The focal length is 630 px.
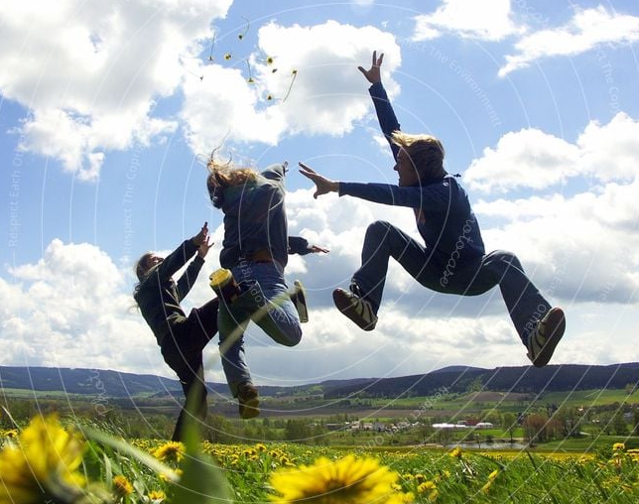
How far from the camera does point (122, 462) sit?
228 centimetres

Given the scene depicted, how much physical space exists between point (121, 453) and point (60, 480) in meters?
1.10

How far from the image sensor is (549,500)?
2579mm

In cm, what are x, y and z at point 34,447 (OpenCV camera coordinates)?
(-58, 40, 130)

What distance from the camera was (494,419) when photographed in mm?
3279

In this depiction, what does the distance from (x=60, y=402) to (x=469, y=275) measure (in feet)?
8.05

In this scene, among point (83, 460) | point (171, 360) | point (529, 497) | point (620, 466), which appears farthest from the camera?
point (171, 360)

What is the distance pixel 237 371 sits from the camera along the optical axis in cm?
357

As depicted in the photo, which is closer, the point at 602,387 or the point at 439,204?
the point at 602,387

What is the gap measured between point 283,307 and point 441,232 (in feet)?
3.67

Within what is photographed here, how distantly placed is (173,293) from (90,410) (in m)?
1.61

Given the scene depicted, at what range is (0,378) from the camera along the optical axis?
270 cm

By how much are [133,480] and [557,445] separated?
6.80 ft

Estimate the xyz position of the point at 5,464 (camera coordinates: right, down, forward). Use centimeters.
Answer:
(-65, 44, 133)

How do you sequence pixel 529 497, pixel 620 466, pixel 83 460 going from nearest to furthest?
pixel 83 460
pixel 529 497
pixel 620 466

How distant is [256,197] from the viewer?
4.14 m

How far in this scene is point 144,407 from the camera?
10.9ft

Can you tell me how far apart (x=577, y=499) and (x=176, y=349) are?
295cm

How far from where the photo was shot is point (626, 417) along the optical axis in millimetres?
3269

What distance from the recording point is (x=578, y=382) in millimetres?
3347

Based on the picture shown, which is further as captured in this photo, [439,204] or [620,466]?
[439,204]

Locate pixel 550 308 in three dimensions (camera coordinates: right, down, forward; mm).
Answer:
(1354, 329, 3680)

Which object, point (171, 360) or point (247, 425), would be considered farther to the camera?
point (171, 360)
